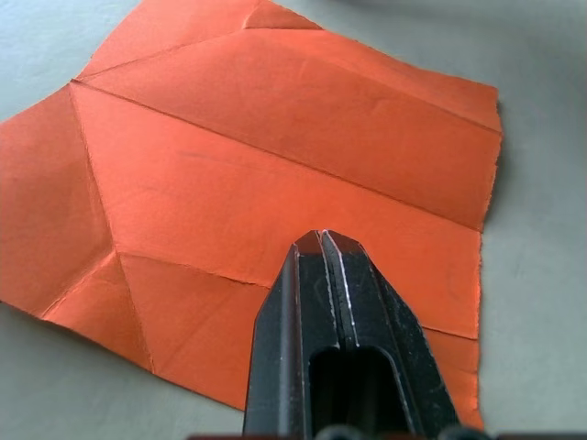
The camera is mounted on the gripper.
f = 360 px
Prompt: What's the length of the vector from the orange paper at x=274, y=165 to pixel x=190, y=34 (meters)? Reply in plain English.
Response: I get 0.063 m.

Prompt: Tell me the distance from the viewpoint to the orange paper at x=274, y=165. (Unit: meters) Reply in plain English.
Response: The camera is 0.112 m from the orange paper at x=274, y=165.

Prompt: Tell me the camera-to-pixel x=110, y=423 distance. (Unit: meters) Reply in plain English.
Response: Estimated at 0.078 m.

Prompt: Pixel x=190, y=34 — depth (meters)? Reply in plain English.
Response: About 0.131 m.

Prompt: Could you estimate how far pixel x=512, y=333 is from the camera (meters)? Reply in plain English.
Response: Its depth is about 0.096 m.

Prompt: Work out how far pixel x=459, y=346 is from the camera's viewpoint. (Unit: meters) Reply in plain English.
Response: The camera is 0.093 m from pixel x=459, y=346.

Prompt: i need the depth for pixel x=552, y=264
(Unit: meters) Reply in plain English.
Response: Approximately 0.106 m.

